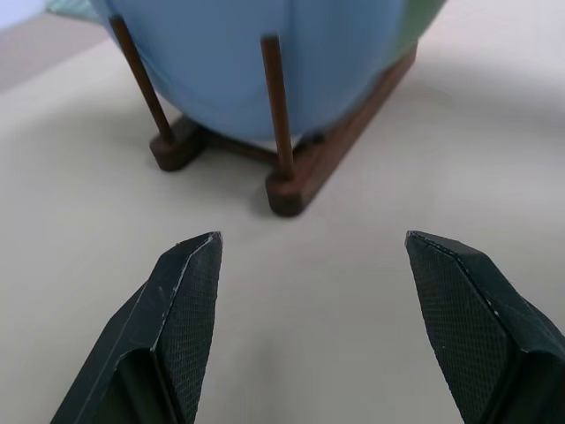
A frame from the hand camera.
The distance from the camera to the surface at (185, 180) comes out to 0.222 m.
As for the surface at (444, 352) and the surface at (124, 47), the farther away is the surface at (124, 47).
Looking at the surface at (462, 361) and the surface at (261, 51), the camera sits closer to the surface at (462, 361).
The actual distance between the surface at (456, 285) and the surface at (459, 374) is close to 0.019 m.
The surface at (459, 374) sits 0.073 m from the camera.
